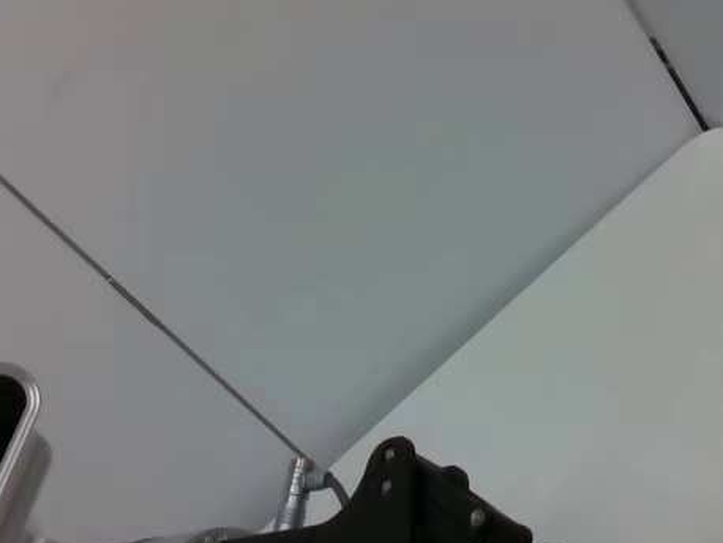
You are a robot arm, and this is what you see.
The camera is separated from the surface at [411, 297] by 72.5 cm.
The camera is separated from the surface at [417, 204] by 70.3 cm.
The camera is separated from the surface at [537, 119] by 70.9 cm.
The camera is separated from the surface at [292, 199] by 67.6 cm.
